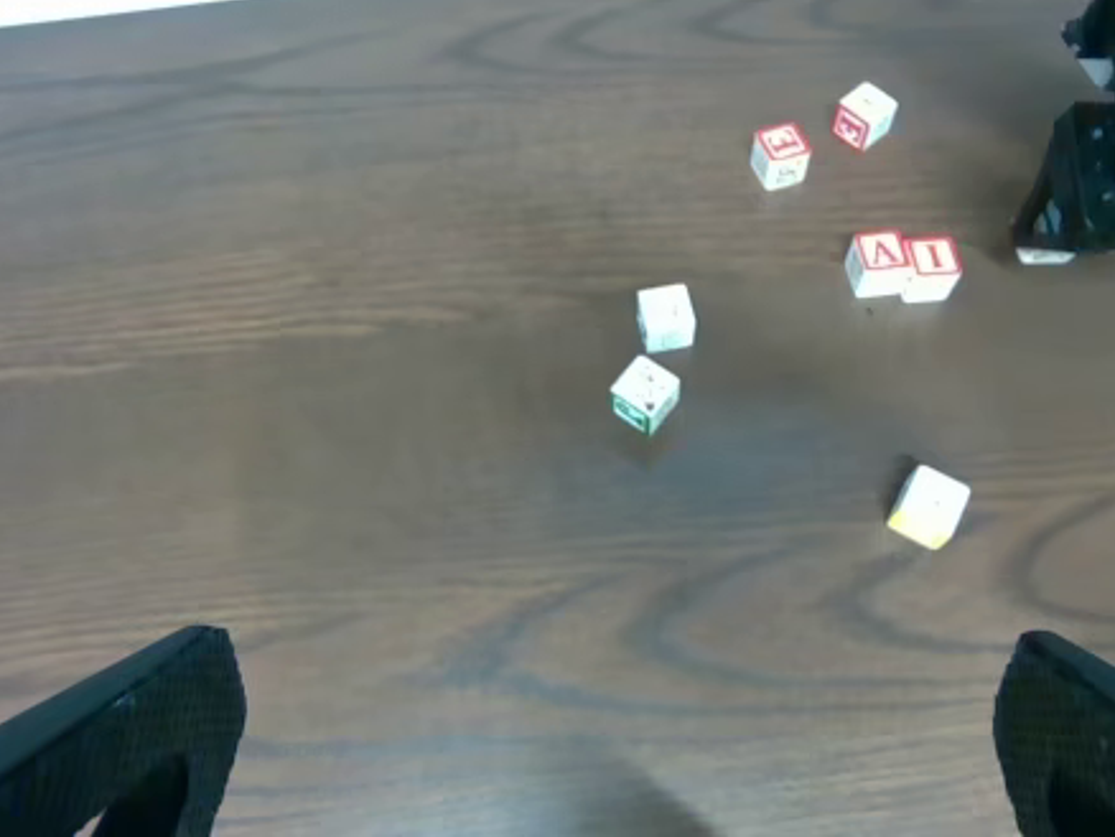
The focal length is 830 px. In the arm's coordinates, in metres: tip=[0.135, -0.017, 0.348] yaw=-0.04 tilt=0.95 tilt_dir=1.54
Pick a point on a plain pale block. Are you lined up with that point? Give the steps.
Plain pale block: at (930, 504)
Going straight down, the gripper lands at: (611, 785)
Error right in the image ~ 0.172 m
Error up in the image ~ 0.138 m
Image right, in the arm's axes = (cos(yaw), sin(yaw)) = (cos(-0.04), sin(-0.04)) = (0.999, -0.040)
Image up, in the arm's axes = (-sin(yaw), cos(yaw)) = (0.040, 0.999)
Move = error right * image right + error up * image up = 0.172 * (0.999, -0.040) + 0.138 * (0.040, 0.999) = (0.177, 0.131) m
New position = tip + move = (0.135, -0.017) + (0.177, 0.131) = (0.312, 0.114) m
Distance to move = sqrt(0.177**2 + 0.131**2) = 0.220 m
Lined up (within 0.02 m)? 0.220 >= 0.02, so no
